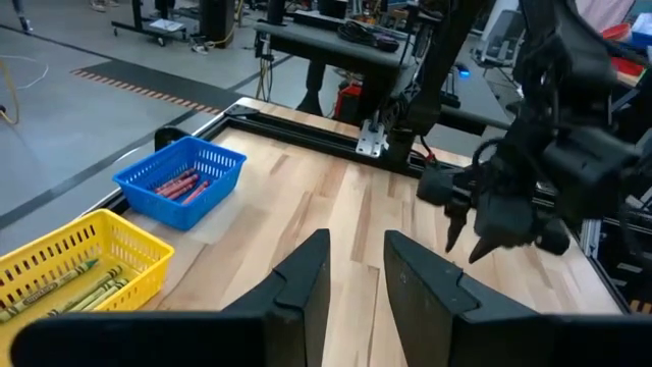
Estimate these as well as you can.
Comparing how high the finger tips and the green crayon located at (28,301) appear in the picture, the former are higher.
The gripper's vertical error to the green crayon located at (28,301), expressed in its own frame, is 0.157 metres down.
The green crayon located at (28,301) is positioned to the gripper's left.
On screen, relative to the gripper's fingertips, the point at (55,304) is lower.
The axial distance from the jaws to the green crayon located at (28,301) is 0.162 metres.
